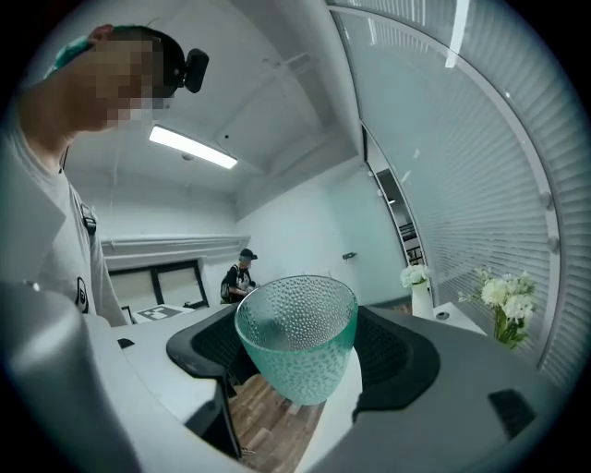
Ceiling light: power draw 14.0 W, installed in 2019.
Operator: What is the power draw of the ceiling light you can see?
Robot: 14.0 W
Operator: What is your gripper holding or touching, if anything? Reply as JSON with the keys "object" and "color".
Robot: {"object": "textured glass cup", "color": "translucent green"}
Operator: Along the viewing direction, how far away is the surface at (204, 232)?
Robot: ~255cm.
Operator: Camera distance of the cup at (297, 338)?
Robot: ~10cm.
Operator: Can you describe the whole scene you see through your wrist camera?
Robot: I see a bright white room through a fisheye lens, with a greenish textured glass container between dark gripper jaws in the middle. A person wearing a head-mounted device is close by on the left, and another person in a dark cap is further back. White flowers stand on the right near a glass partition with blinds.
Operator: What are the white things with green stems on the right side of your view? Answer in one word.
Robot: Flowers
